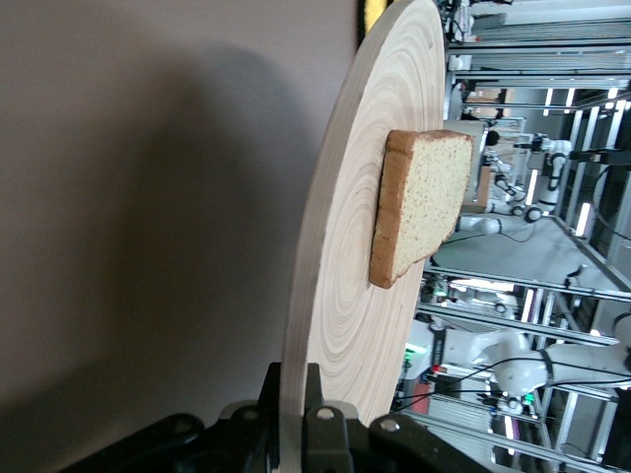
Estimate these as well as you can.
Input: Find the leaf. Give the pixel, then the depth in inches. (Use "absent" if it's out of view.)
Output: absent
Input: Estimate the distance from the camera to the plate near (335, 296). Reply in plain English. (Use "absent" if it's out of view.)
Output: Depth: 8.4 in.
